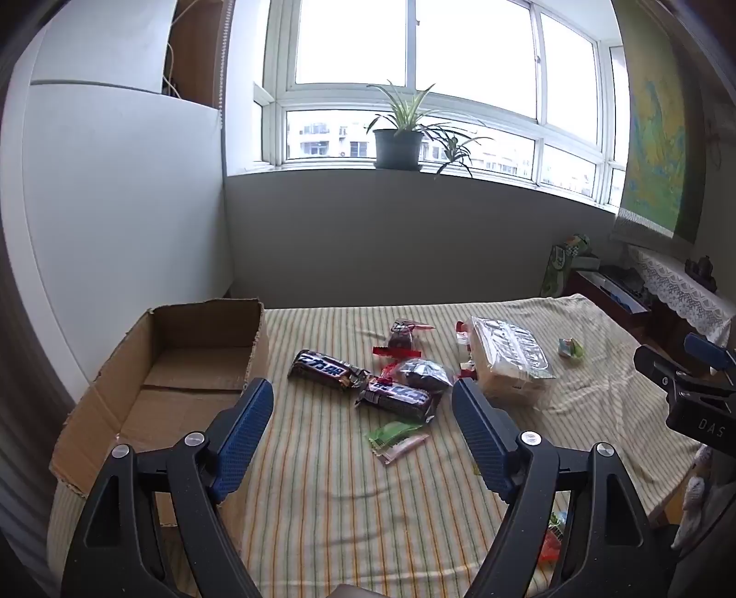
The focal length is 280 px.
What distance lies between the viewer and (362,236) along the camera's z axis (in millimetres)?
808

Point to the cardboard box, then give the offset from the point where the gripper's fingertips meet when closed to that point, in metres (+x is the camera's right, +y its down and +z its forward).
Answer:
(183, 368), offset (-0.215, 0.041, 0.156)

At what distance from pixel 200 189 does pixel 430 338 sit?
601 mm

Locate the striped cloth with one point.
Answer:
(321, 496)

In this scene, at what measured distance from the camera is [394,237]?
81.8 centimetres

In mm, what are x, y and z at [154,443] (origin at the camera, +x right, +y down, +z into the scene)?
(-199, 131, 192)

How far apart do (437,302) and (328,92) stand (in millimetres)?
1190

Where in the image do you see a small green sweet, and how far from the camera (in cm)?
(571, 347), 31.7 cm

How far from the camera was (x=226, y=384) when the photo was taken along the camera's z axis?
10.78 inches

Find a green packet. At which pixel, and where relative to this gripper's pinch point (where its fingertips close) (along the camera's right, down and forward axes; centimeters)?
(397, 436), offset (3.1, 8.1, 9.8)

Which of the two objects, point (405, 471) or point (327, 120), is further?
point (327, 120)

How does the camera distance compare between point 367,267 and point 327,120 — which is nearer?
point 367,267

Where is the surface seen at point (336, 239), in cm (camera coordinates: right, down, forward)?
(-7.6, -19.0, 80.5)

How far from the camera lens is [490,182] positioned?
29.76 inches

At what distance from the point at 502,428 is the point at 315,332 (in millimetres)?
314

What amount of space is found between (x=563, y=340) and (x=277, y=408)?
1.248ft

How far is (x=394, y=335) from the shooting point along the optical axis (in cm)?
32.7

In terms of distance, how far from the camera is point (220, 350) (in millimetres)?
323

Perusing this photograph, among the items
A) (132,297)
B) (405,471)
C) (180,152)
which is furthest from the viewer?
(180,152)

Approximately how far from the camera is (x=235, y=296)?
0.858 meters

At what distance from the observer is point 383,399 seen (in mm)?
257
